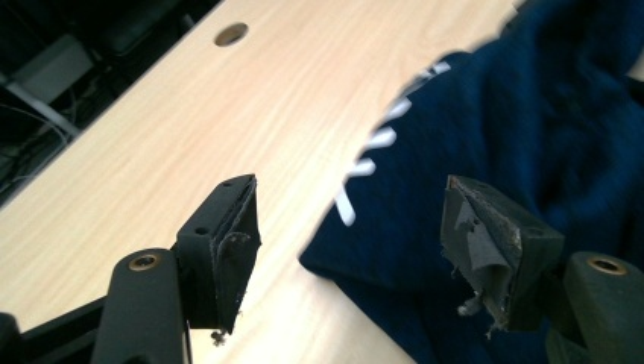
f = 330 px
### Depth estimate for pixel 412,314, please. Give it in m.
Approximately 0.192 m.

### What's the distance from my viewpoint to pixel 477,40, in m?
Approximately 0.307 m.

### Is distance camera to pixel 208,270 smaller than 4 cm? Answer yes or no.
No.

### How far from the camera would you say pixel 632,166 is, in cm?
Approximately 17.7 cm.

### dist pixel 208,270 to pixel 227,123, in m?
Approximately 0.294 m.

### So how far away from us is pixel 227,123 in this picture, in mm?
Approximately 344 mm.

